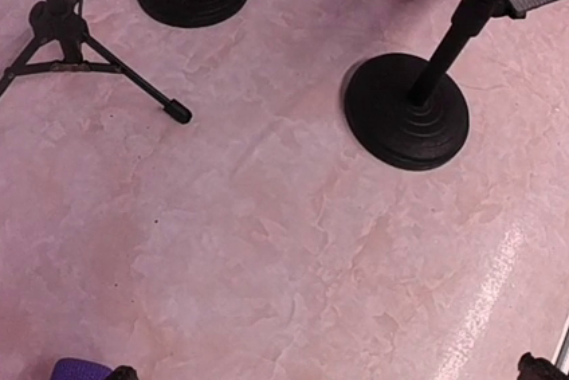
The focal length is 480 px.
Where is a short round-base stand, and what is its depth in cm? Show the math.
Pixel: (409, 136)
Opposite edges: (352, 75), (459, 149)
Apparent span = √((459 - 352)² + (149 - 75)²) = 130 px
Physical span ≈ 11.1 cm
Distance = focal length · physical span / apparent span = 480 · 11.1 / 130 = 41.0 cm
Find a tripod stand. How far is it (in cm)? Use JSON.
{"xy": [54, 16], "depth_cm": 28.7}
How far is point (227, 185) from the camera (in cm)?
34.5
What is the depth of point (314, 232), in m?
0.344
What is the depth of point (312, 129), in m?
0.382
